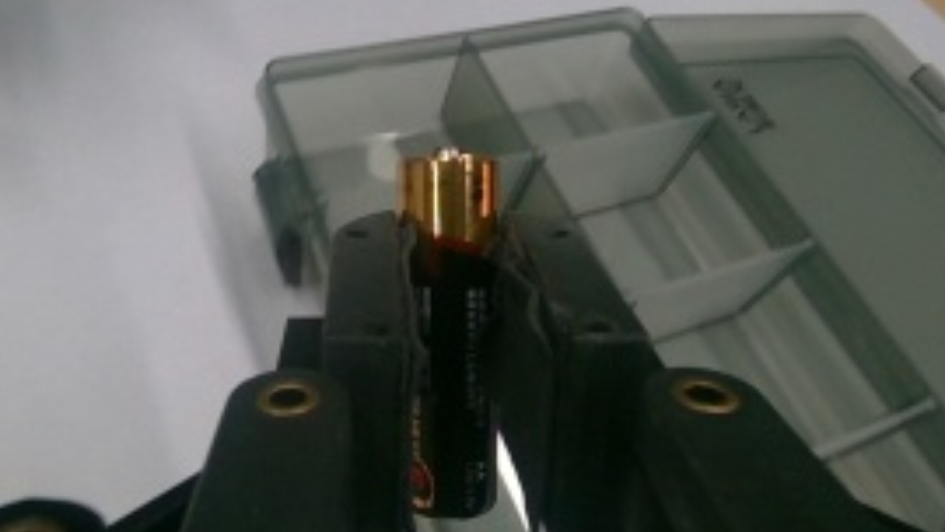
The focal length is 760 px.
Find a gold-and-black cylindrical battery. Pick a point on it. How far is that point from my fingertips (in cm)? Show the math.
Where the fingertips would meet: at (444, 271), depth: about 11.2 cm
Gold-and-black cylindrical battery: at (449, 183), depth: about 9.6 cm
Forward = object depth - fingertip depth = 9.6 - 11.2 = -1.6 cm
Right of the fingertips: about -0.1 cm
Down from the fingertips: about -1.2 cm
Distance = sqrt(forward^2 + right^2 + down^2) = sqrt((-1.6)^2 + (-0.1)^2 + (-1.2)^2) = 2.0 cm
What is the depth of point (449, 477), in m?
0.10
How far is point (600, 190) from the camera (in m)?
0.24
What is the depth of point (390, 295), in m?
0.08
